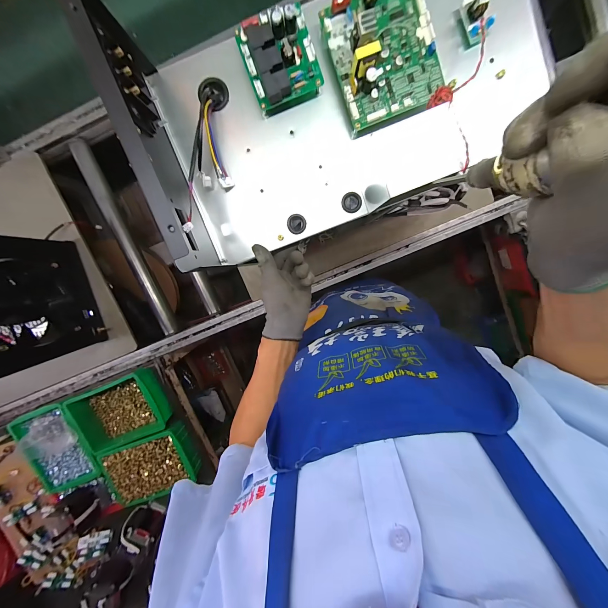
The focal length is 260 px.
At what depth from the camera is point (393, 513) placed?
0.160 meters

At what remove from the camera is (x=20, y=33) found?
719mm

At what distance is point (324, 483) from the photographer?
196 millimetres

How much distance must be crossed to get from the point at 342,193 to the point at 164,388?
0.715m

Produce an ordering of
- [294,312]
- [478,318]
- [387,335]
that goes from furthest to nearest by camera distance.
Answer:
[478,318], [294,312], [387,335]

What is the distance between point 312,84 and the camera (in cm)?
35.3

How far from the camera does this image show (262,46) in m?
0.329

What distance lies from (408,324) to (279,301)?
0.647 feet

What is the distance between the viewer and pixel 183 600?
0.205m

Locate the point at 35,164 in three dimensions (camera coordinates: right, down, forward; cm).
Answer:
(-74.7, -38.9, 73.6)

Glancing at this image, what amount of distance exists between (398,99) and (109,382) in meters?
0.954

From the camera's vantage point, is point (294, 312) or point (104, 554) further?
point (104, 554)

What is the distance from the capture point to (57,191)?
75.3 cm

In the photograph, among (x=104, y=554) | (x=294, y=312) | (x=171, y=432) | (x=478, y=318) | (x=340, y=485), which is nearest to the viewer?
(x=340, y=485)

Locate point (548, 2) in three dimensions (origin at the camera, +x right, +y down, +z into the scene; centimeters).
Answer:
(67.4, -83.0, 72.8)

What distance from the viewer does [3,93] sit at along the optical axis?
71.3 cm

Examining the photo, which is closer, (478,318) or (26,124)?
(26,124)

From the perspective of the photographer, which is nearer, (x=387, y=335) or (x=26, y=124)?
(x=387, y=335)

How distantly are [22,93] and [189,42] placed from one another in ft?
1.674

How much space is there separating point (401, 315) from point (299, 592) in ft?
1.302

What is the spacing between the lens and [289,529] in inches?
7.41

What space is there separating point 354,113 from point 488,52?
0.205 m

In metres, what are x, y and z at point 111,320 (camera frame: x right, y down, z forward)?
(-0.570, 0.048, 0.785)
